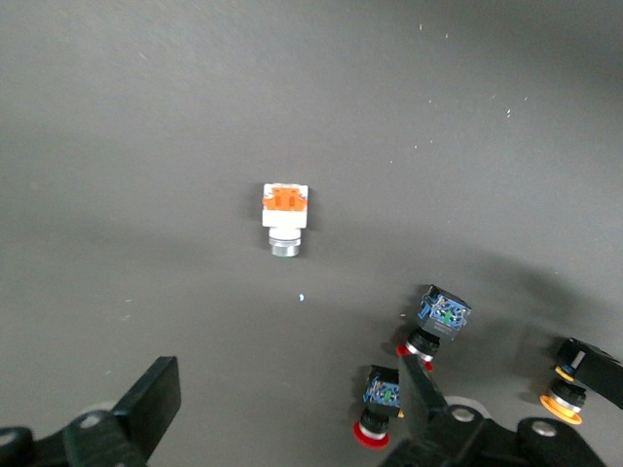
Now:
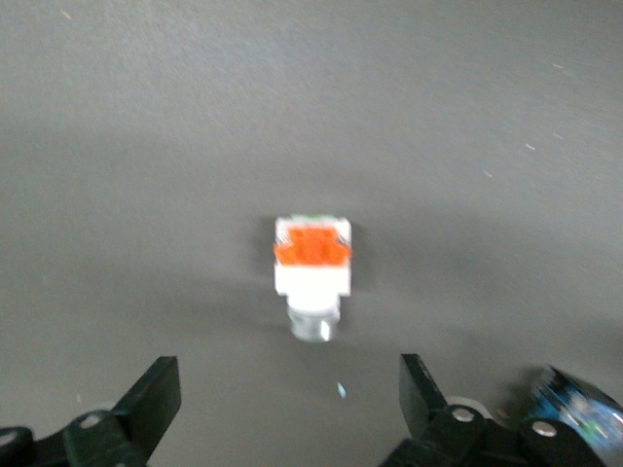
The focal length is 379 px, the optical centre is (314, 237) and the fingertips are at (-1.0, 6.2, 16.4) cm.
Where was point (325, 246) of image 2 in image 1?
[292, 199]
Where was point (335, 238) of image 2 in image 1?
[298, 194]
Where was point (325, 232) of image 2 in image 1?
[292, 190]
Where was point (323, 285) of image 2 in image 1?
[291, 222]
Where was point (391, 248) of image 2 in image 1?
[333, 204]
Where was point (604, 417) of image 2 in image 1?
[457, 311]
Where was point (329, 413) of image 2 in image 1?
[292, 310]
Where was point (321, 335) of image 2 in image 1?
[289, 254]
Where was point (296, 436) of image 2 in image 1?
[270, 326]
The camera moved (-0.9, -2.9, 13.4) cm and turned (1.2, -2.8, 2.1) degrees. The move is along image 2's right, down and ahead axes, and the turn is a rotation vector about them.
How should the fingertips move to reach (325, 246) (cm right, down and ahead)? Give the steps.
Match in image 1: (292, 199)
Lens distortion: small
Corrected for the turn = (292, 199) rotated by (-1.2, 2.8, -2.1) degrees = (309, 208)
Disparity in y = 208 − 246 = -38 px
Pixels from centre = 208 − 237 = -29 px
Depth = (focal length × move down − pixels from centre × move ahead) / disparity = (379 × (-2.9) − (-29) × 13.4) / (-38) = (-1099.1 − (-388.6)) / (-38) = -710.5 / (-38) = 18.7 cm
Right of the camera = (x − centre x) × depth / focal length = (325 − 314) × 18.7 / 379 = 0.5 cm
Down from the camera = (y − centre y) × depth / focal length = (246 − 237) × 18.7 / 379 = 0.4 cm
Offset = (right, down, depth) − fingertips = (0.5, 0.4, 18.7) − (-1.0, 6.2, 16.4) = (1.5, -5.8, 2.3) cm
Between the fingers? no
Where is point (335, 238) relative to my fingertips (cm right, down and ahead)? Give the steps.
Match in image 1: (298, 194)
Lens distortion: small
Corrected for the turn = (298, 194) rotated by (-1.2, 2.8, -2.1) degrees = (315, 202)
Disparity in y = 202 − 238 = -36 px
Pixels from centre = 202 − 237 = -35 px
Depth = (focal length × move down − pixels from centre × move ahead) / disparity = (379 × (-2.9) − (-35) × 13.4) / (-36) = (-1099.1 − (-469)) / (-36) = -630.1 / (-36) = 17.5 cm
Right of the camera = (x − centre x) × depth / focal length = (335 − 314) × 17.5 / 379 = 1.0 cm
Down from the camera = (y − centre y) × depth / focal length = (238 − 237) × 17.5 / 379 = 0.0 cm
Offset = (right, down, depth) − fingertips = (1.0, 0.0, 17.5) − (-1.0, 6.2, 16.4) = (2.0, -6.2, 1.1) cm
Between the fingers? no
